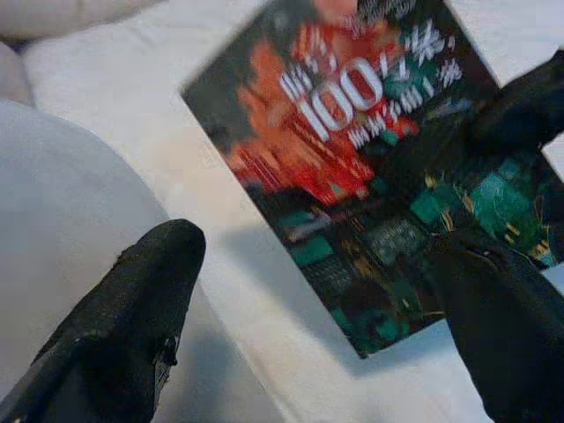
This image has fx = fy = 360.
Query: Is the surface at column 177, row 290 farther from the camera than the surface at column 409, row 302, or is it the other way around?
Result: the surface at column 409, row 302
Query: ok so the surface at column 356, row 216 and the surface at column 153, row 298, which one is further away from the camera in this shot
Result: the surface at column 356, row 216
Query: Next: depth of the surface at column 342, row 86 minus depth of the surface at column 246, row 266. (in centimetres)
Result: -13.8cm
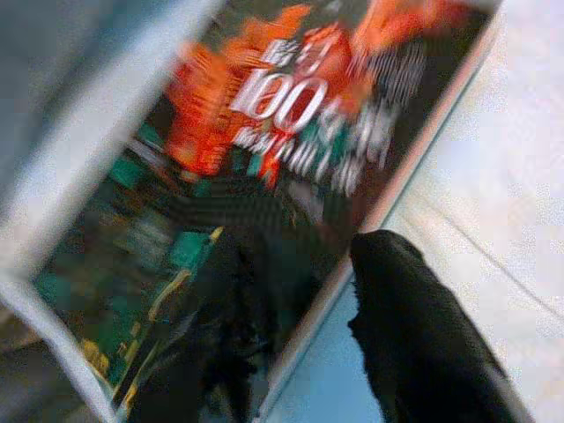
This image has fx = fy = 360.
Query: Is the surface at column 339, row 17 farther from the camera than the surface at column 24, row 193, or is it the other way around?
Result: the surface at column 24, row 193
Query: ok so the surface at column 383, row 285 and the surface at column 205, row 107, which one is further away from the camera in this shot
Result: the surface at column 205, row 107
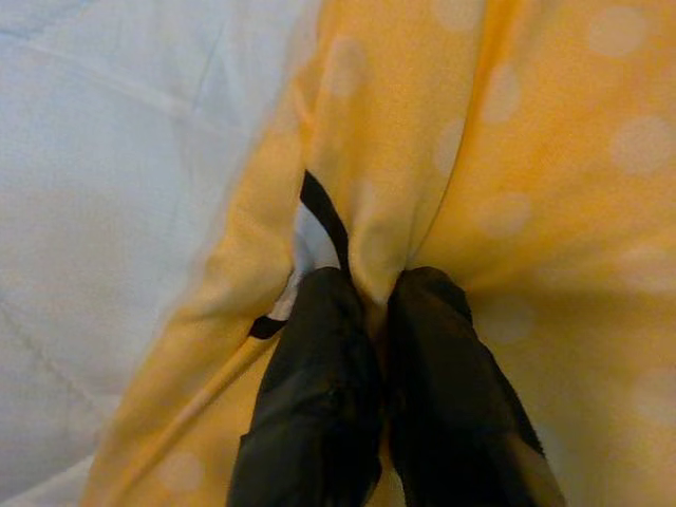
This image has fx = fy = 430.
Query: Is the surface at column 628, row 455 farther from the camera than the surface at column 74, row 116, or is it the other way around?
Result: the surface at column 74, row 116
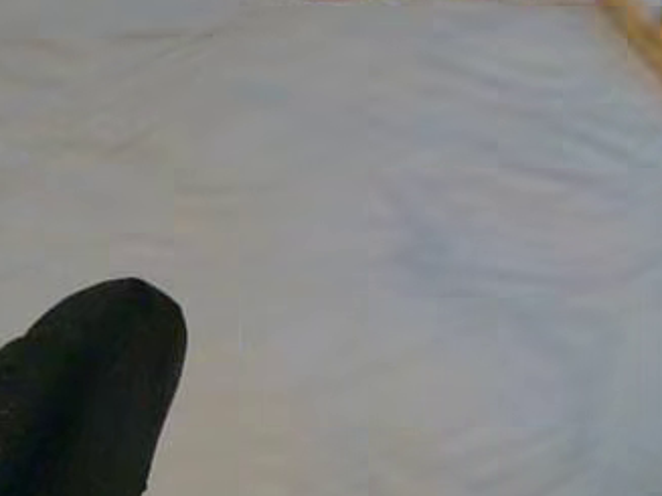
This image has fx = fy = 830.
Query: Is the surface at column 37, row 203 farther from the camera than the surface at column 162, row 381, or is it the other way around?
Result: the surface at column 37, row 203
